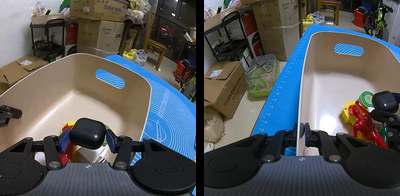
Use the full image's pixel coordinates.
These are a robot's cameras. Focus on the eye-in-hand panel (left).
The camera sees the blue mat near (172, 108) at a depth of 37.0cm.
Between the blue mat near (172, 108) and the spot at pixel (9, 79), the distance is 102.0cm.
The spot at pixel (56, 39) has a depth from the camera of 96.7cm.
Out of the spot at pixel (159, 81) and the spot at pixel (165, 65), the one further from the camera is the spot at pixel (165, 65).
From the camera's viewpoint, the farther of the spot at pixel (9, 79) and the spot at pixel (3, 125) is the spot at pixel (9, 79).
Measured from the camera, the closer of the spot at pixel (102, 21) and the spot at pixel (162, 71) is the spot at pixel (102, 21).
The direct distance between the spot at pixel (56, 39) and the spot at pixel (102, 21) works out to 50.3cm.
